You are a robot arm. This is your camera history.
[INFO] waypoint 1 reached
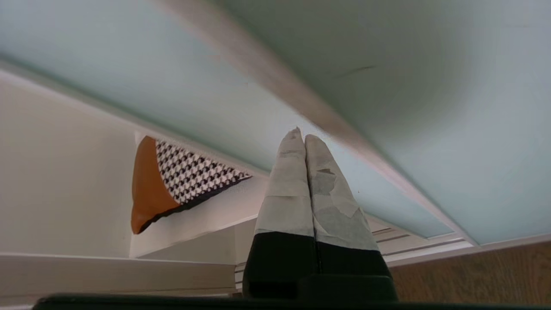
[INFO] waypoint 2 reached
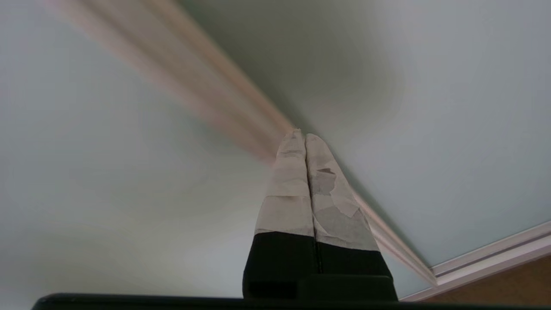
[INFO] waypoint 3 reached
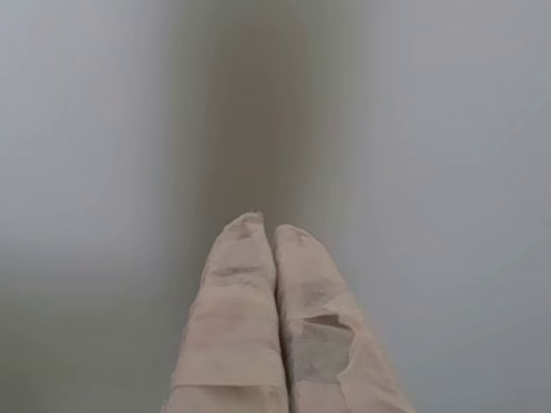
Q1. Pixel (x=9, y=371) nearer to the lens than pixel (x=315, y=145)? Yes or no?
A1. No

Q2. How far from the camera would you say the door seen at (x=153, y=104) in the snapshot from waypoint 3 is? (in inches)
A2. 18.5

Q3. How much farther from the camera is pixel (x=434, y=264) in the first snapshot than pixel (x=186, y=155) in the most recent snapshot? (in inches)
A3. 12.4

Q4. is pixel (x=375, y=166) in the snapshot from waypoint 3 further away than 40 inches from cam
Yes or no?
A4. No

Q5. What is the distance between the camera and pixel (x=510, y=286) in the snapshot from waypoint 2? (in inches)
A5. 28.6

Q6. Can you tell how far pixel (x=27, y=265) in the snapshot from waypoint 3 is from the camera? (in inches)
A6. 22.6

